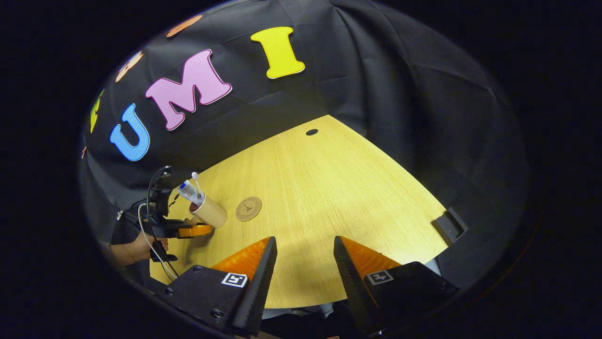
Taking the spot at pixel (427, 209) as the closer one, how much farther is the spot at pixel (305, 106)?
440 millimeters
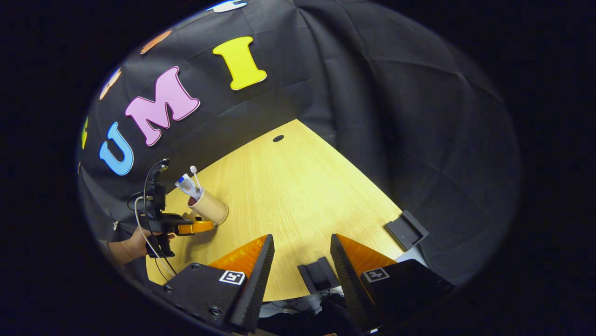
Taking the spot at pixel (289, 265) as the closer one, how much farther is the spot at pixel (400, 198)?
384 millimeters
